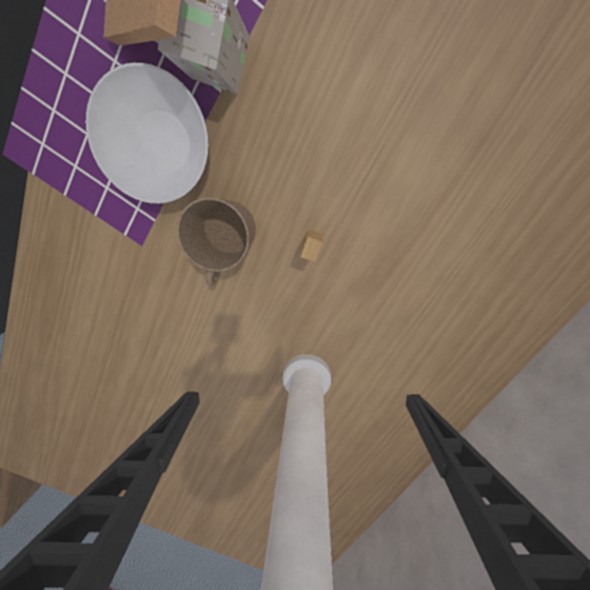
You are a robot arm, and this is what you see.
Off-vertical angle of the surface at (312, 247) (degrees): 90°
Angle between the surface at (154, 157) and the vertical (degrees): 90°
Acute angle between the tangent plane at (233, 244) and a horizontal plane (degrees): 0°
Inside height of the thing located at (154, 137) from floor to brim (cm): 4.2 centimeters
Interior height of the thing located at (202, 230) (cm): 7.8 centimeters
